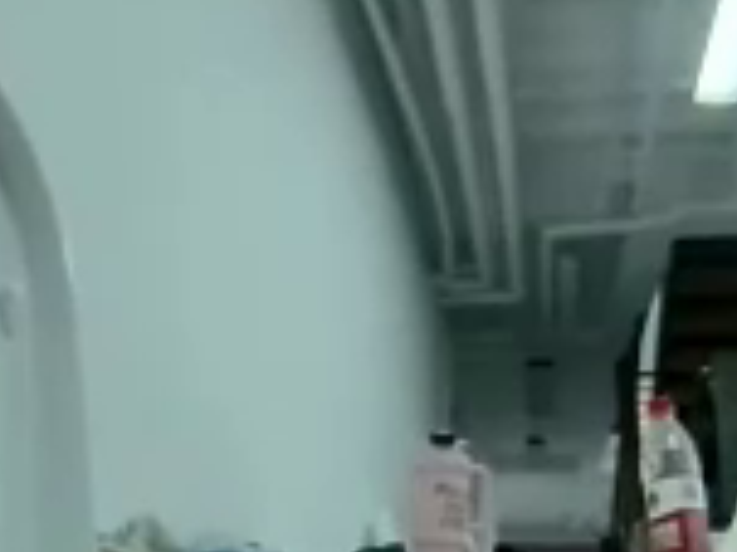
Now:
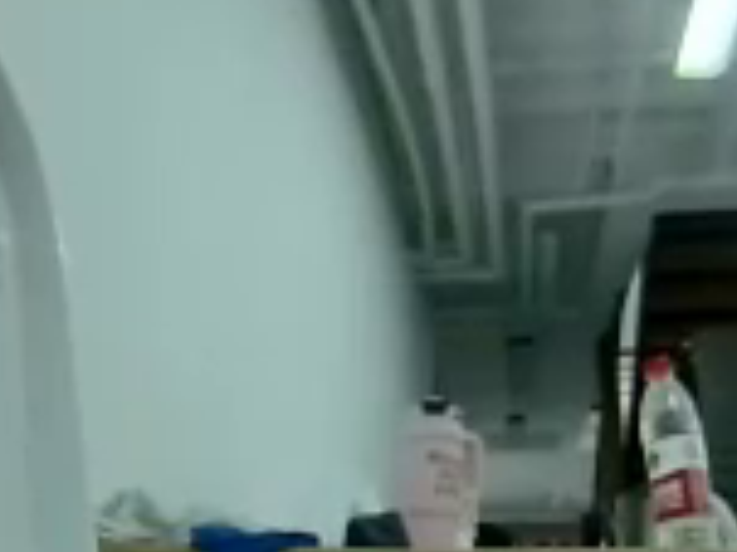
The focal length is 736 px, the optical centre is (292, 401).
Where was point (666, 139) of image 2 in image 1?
[686, 163]
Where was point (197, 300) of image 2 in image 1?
[213, 328]
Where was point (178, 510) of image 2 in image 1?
[187, 537]
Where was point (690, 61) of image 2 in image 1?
[709, 86]
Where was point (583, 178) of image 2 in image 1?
[603, 202]
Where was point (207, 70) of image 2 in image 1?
[226, 102]
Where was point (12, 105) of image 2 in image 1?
[29, 155]
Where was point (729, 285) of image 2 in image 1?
out of view
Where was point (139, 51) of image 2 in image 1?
[158, 85]
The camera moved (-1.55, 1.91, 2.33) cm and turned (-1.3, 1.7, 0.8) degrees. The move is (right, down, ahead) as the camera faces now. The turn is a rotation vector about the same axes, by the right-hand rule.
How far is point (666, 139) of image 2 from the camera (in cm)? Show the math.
Match in image 1: (686, 163)
Lens distortion: too large to triangulate
Depth ≈ 323.2 cm
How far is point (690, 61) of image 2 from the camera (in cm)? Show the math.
Match in image 1: (709, 86)
Lens distortion: too large to triangulate
Depth ≈ 243.3 cm
